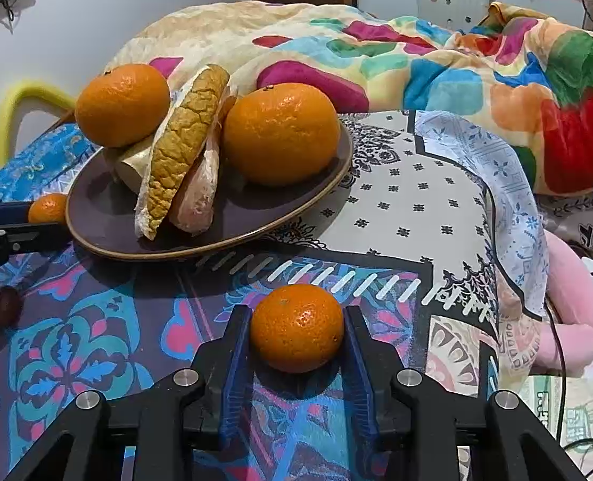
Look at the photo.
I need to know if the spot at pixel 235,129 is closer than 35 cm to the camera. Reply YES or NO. YES.
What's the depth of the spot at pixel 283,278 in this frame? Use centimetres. Estimated at 15.1 cm.
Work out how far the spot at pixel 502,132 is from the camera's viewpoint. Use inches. The depth is 13.6 in.
